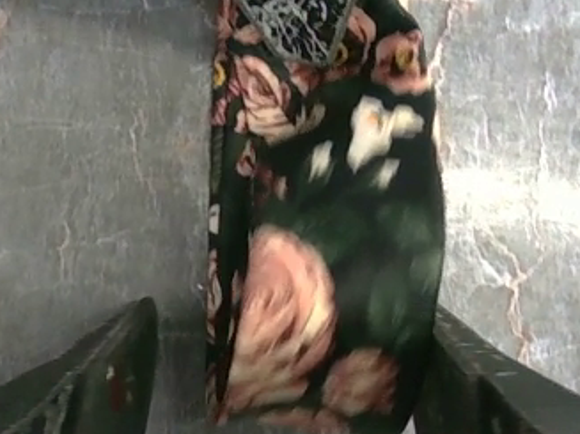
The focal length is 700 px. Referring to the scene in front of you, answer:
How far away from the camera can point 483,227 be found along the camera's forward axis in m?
0.164

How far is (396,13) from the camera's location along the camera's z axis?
0.136 meters

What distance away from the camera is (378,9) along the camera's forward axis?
0.451 ft

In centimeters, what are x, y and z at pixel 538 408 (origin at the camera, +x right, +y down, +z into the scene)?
(3.1, 2.4, 8.7)

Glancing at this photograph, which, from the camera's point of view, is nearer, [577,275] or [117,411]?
[117,411]

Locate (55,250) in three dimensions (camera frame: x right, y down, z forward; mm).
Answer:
(-52, 7, 153)

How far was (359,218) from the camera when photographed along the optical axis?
0.121 metres

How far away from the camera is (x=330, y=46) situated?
13.8 cm

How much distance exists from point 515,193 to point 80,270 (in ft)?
0.334

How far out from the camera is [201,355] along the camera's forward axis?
0.506 ft

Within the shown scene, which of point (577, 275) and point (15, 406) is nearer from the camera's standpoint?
point (15, 406)

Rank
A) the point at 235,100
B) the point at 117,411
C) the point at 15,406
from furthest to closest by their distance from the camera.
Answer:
the point at 235,100 > the point at 117,411 > the point at 15,406

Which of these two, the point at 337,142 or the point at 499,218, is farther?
the point at 499,218

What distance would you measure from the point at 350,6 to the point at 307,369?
6.7 centimetres

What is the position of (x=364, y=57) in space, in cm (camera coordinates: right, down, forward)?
(1.4, -3.1, 13.6)

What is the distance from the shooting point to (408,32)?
0.134 m

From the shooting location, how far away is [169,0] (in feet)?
0.528

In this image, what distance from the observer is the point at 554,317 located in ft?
0.536

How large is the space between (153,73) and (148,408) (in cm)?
7.4

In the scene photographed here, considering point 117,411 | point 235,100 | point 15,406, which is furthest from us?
point 235,100

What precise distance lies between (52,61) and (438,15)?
3.57 inches

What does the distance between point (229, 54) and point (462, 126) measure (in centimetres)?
5.7

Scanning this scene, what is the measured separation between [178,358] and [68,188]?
0.148 feet
